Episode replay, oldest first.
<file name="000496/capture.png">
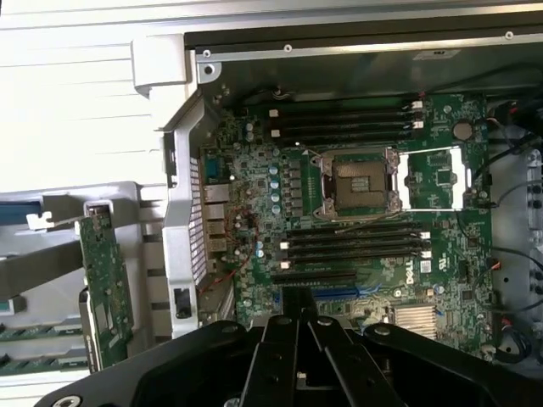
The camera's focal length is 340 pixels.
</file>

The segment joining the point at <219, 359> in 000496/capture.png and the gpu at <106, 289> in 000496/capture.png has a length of 26.9cm.
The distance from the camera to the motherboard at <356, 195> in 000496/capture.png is 35.5cm.
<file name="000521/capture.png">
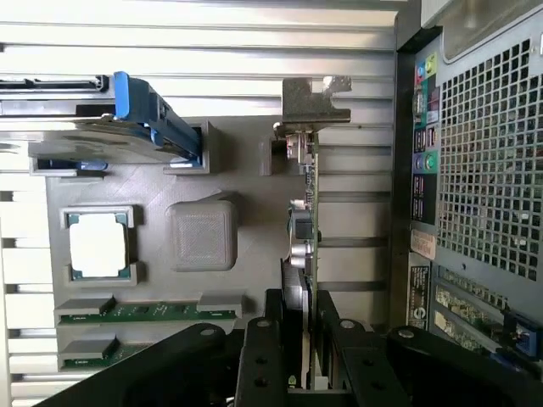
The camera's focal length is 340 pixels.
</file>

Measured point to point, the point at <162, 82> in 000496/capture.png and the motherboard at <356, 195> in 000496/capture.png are 22.8cm apart.
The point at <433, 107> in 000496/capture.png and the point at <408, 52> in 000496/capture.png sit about 13.8cm from each other.
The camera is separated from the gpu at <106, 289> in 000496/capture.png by 32.0cm.
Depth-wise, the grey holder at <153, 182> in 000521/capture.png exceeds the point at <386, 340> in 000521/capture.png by 17.2cm.
